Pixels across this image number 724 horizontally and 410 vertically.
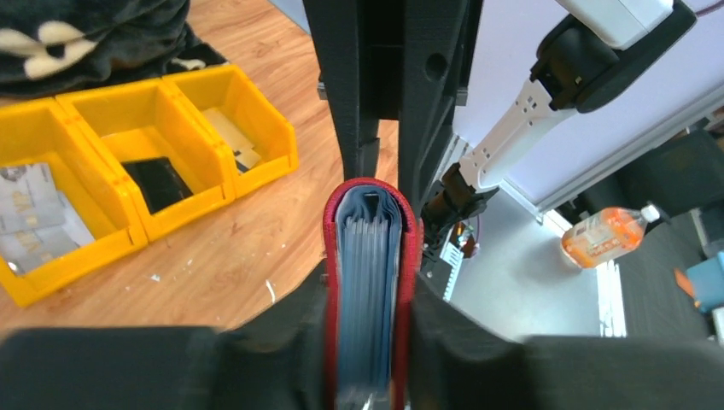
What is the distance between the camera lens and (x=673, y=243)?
347.0 cm

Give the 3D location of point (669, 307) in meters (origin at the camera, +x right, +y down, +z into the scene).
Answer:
(2.298, 0.755, 2.776)

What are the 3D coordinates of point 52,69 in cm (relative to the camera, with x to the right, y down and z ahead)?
(-37.5, -16.5, 43.2)

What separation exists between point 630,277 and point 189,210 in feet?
10.40

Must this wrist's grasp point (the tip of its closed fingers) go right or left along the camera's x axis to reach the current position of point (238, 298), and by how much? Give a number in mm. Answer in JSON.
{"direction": "left", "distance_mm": 160}

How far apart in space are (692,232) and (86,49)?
514.5 cm

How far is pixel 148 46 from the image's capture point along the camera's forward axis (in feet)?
1.69

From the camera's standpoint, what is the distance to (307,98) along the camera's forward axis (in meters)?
0.70

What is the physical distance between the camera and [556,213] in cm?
95.5

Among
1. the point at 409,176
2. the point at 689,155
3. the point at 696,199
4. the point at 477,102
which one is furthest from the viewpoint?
the point at 689,155

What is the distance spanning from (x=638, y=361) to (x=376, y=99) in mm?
143

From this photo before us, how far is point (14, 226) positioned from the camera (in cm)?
37.2

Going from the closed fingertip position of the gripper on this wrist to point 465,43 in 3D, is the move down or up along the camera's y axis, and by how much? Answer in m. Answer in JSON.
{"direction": "up", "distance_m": 0.093}

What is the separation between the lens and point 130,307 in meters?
0.39

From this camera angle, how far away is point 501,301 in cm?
68.8

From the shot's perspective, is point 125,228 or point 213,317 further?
point 213,317

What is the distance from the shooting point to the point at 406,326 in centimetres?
7.4

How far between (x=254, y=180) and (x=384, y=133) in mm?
312

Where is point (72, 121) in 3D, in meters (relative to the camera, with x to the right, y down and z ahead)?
(-0.312, -0.092, 0.384)

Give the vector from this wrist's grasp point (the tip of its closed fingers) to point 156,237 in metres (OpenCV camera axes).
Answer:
(-0.247, 0.014, 0.279)

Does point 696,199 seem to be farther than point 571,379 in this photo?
Yes

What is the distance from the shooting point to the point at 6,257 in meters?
0.36

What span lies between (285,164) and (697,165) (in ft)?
8.62

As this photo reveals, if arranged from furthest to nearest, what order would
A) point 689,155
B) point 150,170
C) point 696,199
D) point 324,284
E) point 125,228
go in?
point 689,155 → point 696,199 → point 150,170 → point 125,228 → point 324,284

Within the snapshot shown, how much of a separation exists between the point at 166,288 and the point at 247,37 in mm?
508

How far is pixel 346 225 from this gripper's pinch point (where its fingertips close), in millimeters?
45

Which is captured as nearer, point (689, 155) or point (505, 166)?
point (505, 166)
